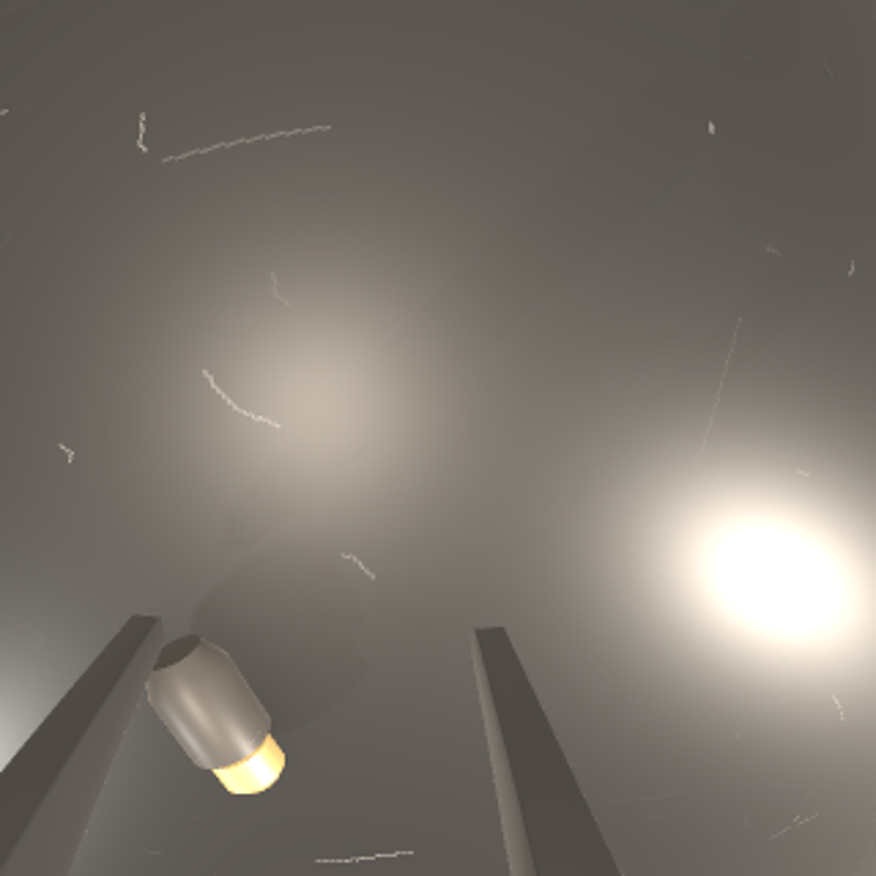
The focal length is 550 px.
the plug @ (x=214, y=715) left or right of hand = left
finger alignment to the point at (x=157, y=589) = left 40 millimetres / up 1 millimetre
forward distance from the fingertips along the tool axis to the point at (x=849, y=573) = 30 millimetres
lateral correction for the point at (x=666, y=598) = right
